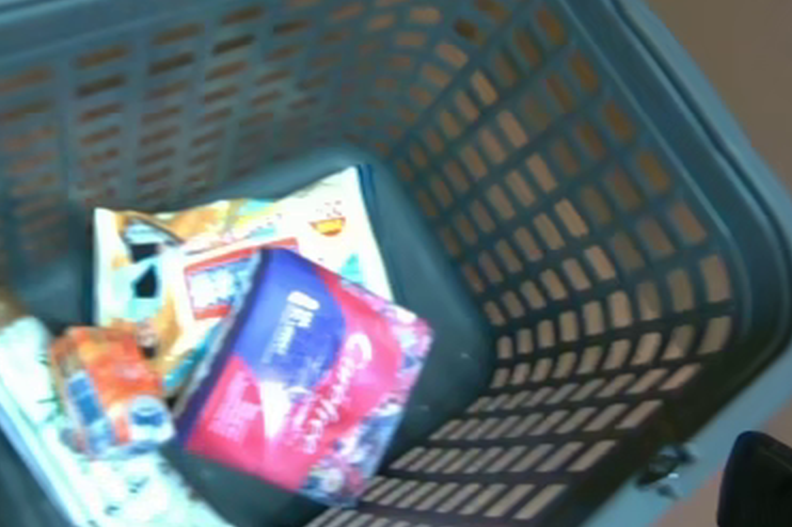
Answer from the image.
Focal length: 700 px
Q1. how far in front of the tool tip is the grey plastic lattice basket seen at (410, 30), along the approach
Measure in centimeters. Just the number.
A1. 38.9

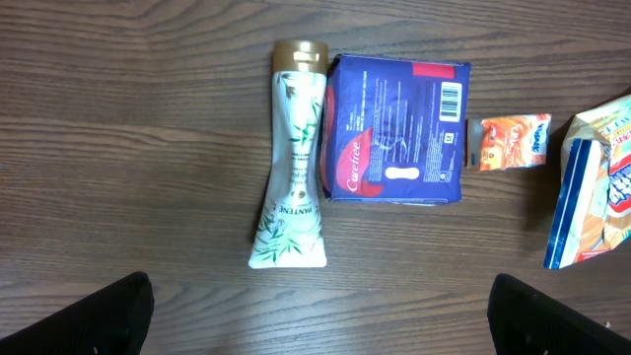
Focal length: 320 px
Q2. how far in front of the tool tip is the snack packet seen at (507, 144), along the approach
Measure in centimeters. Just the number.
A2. 21.9

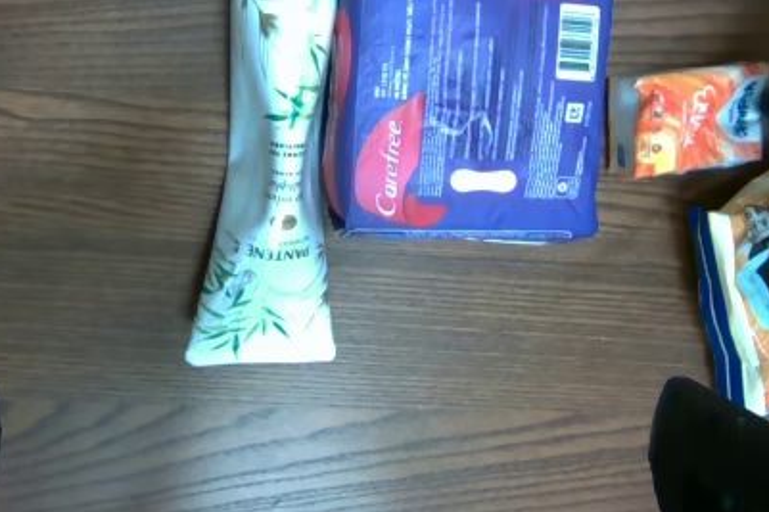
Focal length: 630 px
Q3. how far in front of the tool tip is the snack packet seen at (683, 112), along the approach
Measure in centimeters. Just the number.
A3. 22.2

